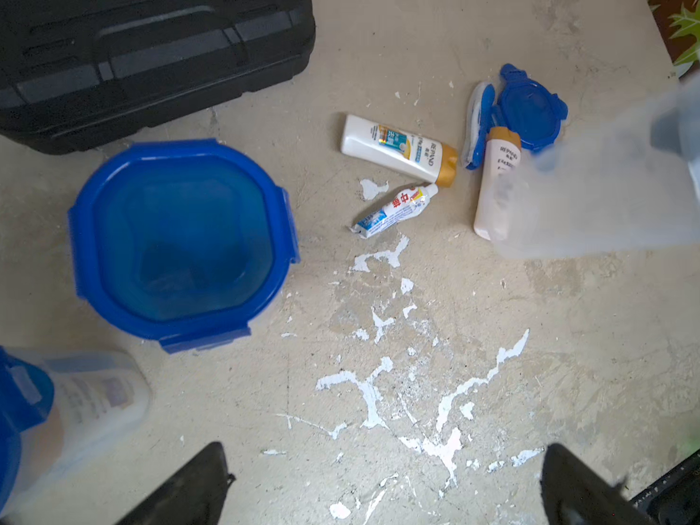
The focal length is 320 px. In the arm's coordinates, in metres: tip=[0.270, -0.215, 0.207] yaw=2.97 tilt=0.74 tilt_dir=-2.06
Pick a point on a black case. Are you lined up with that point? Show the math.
Black case: at (68, 72)
Spot straight below the gripper: (321, 397)
Offset right in the image: about -0.175 m
Offset up in the image: about 0.197 m
Image right, in the arm's axes = (cos(yaw), sin(yaw)) = (cos(2.97), sin(2.97)) = (-0.985, 0.171)
Image up, in the arm's axes = (-sin(yaw), cos(yaw)) = (-0.171, -0.985)
Move = offset right * image right + offset up * image up = -0.175 * (-0.985, 0.171) + 0.197 * (-0.171, -0.985) = (0.139, -0.224) m
Target = tip + move = (0.270, -0.215) + (0.139, -0.224) = (0.409, -0.439) m
Distance to move = sqrt(0.139^2 + (-0.224)^2) = 0.264 m
Lined up (within 0.02 m)? 0.264 >= 0.02, so no
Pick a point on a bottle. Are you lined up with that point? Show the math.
Bottle: at (417, 155)
Spot straight below the gripper: (321, 397)
Offset right in the image: about 0.082 m
Offset up in the image: about 0.213 m
Image right, in the arm's axes = (cos(yaw), sin(yaw)) = (cos(2.97), sin(2.97)) = (-0.985, 0.171)
Image up, in the arm's axes = (-sin(yaw), cos(yaw)) = (-0.171, -0.985)
Move = offset right * image right + offset up * image up = 0.082 * (-0.985, 0.171) + 0.213 * (-0.171, -0.985) = (-0.117, -0.196) m
Target = tip + move = (0.270, -0.215) + (-0.117, -0.196) = (0.153, -0.411) m
Distance to move = sqrt((-0.117)^2 + (-0.196)^2) = 0.228 m
Lined up (within 0.02 m)? 0.228 >= 0.02, so no
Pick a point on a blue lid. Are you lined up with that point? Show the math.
Blue lid: at (534, 112)
Spot straight below the gripper: (321, 397)
Offset right in the image: about 0.243 m
Offset up in the image: about 0.307 m
Image right, in the arm's axes = (cos(yaw), sin(yaw)) = (cos(2.97), sin(2.97)) = (-0.985, 0.171)
Image up, in the arm's axes = (-sin(yaw), cos(yaw)) = (-0.171, -0.985)
Move = offset right * image right + offset up * image up = 0.243 * (-0.985, 0.171) + 0.307 * (-0.171, -0.985) = (-0.292, -0.261) m
Target = tip + move = (0.270, -0.215) + (-0.292, -0.261) = (-0.022, -0.476) m
Distance to move = sqrt((-0.292)^2 + (-0.261)^2) = 0.392 m
Lined up (within 0.02 m)? 0.392 >= 0.02, so no
